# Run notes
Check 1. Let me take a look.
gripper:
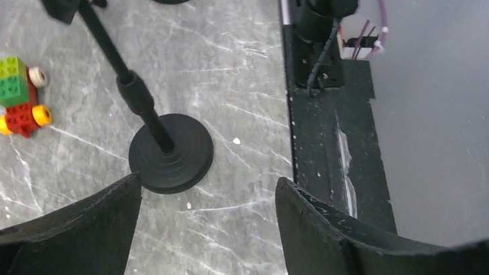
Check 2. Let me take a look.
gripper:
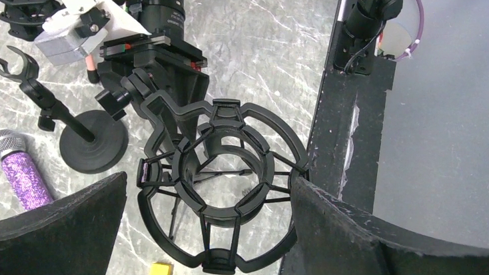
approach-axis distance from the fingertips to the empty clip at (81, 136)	22.1cm.
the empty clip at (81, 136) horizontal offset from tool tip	21.8cm left.
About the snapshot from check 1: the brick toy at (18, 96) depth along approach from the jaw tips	20.0cm.
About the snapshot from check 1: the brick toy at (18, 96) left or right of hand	Left.
